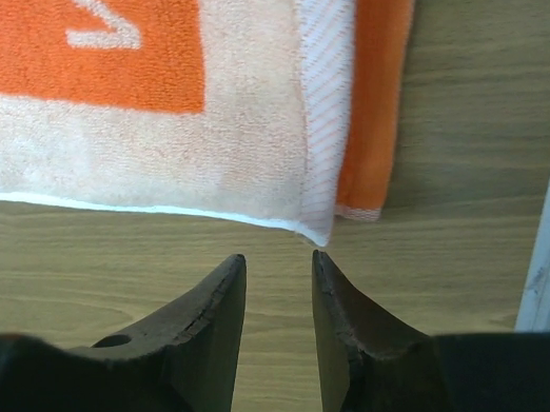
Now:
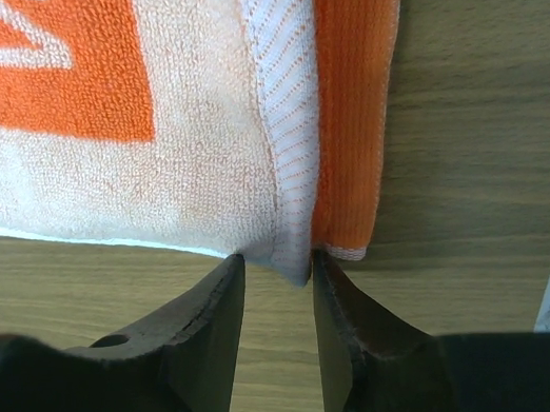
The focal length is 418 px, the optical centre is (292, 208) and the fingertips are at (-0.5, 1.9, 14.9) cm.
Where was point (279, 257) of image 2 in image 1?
[305, 219]
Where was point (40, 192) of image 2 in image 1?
[96, 160]
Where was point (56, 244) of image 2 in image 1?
[98, 215]
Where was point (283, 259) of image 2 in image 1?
[308, 220]
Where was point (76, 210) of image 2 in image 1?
[128, 175]
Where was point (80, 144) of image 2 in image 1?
[138, 116]
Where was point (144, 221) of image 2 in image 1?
[189, 185]
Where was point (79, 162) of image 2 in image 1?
[135, 132]
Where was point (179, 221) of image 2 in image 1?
[221, 184]
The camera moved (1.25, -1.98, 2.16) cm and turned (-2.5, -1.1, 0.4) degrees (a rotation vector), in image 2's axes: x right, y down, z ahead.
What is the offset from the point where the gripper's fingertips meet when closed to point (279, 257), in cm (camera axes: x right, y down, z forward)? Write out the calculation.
Same point in image 1: (305, 219)
Lens distortion: small
With the camera's turn undone = (305, 219) rotated by (2.5, 1.1, -0.4) degrees = (313, 201)
Shift in y = 201 − 257 = -56 px
Pixels from centre = 201 − 208 = -7 px
Depth = (focal length × move down − pixels from centre × move ahead) ÷ shift = (418 × (-1.98) − (-7) × 2.16) ÷ (-56) = (-827.64 − (-15.12)) ÷ (-56) = -812.52 ÷ (-56) = 14.5 cm
Right of the camera = (x − centre x) × depth ÷ focal length = (279 − 292) × 14.5 ÷ 418 = -0.5 cm
Down from the camera = (y − centre y) × depth ÷ focal length = (257 − 208) × 14.5 ÷ 418 = 1.7 cm
Offset = (right, down, depth) − fingertips = (-0.5, 1.7, 14.5) − (-0.5, 1.9, 14.9) = (0.0, -0.2, -0.4) cm
Between the fingers? yes
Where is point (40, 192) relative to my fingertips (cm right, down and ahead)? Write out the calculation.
Same point in image 1: (96, 160)
Lens distortion: small
With the camera's turn undone = (96, 160) rotated by (2.5, 1.1, -0.4) degrees = (104, 143)
Shift in x = 104 − 40 = 64 px
Pixels from centre = 104 − 292 = -188 px
Depth = (focal length × move right − pixels from centre × move ahead) ÷ shift = (418 × 1.25 − (-188) × 2.16) ÷ 64 = (522.5 − (-406.08)) ÷ 64 = 928.58 ÷ 64 = 14.5 cm
Right of the camera ≈ -8.9 cm
Down from the camera ≈ -0.6 cm
Offset = (right, down, depth) − fingertips = (-8.9, -0.6, 14.5) − (-0.5, 1.9, 14.9) = (-8.4, -2.5, -0.4) cm
Between the fingers? no
